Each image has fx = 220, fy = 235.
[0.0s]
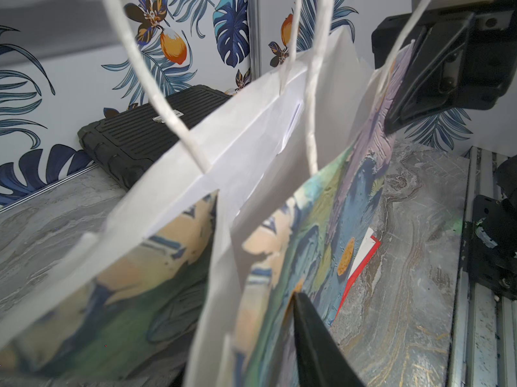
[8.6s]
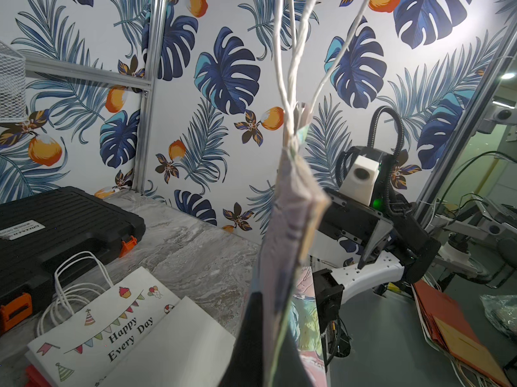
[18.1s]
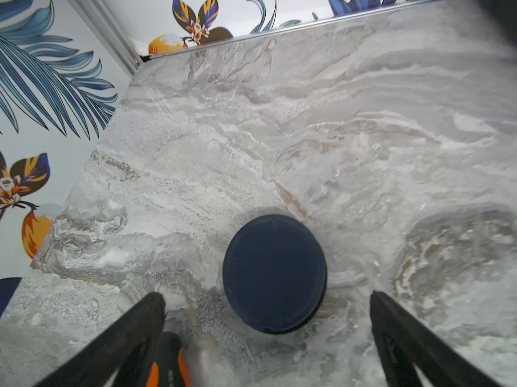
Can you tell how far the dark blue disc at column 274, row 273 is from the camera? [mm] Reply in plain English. About 161 millimetres from the camera.
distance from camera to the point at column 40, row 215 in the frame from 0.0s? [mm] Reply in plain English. Close to 429 millimetres.
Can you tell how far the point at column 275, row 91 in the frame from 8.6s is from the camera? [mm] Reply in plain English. 714 millimetres, roughly.
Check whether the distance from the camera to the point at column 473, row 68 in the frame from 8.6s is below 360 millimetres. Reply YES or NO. NO
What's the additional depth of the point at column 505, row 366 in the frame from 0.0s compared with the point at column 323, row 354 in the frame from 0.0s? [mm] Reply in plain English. The point at column 505, row 366 in the frame from 0.0s is 186 millimetres farther back.
